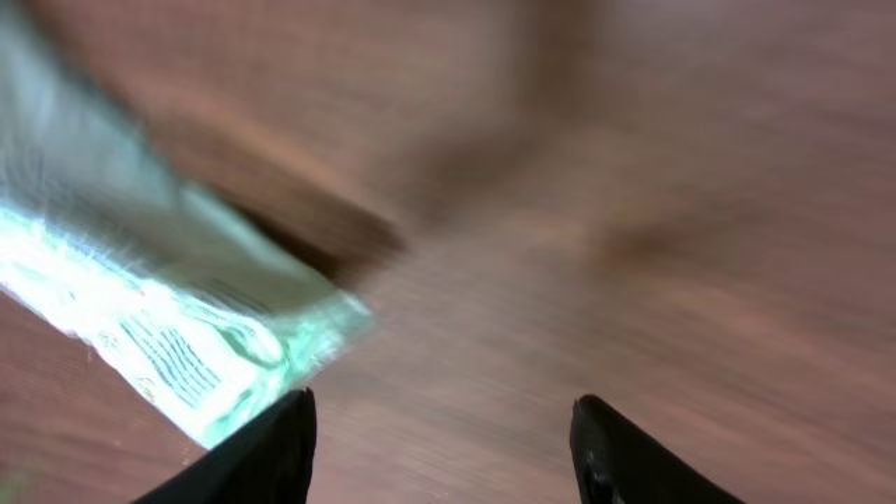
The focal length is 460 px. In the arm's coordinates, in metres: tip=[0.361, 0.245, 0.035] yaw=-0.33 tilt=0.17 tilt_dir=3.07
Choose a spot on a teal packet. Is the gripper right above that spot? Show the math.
Teal packet: pixel (137, 263)
Going straight down, the gripper lands at: (468, 305)
Gap right in the image ≈ -0.105 m
Gap up in the image ≈ 0.005 m
Image right, in the arm's axes = (cos(yaw), sin(yaw)) = (cos(-0.33), sin(-0.33)) = (0.946, -0.324)
Image up, in the arm's axes = (-sin(yaw), cos(yaw)) = (0.324, 0.946)
Move = gap right × image right + gap up × image up = -0.105 × (0.946, -0.324) + 0.005 × (0.324, 0.946) = (-0.098, 0.039) m
Goal = tip + move = (0.361, 0.245) + (-0.098, 0.039) = (0.263, 0.284) m
Distance to move = √((-0.098)² + 0.039²) = 0.105 m
Lined up (within 0.02 m)? 0.105 ≥ 0.02, so no
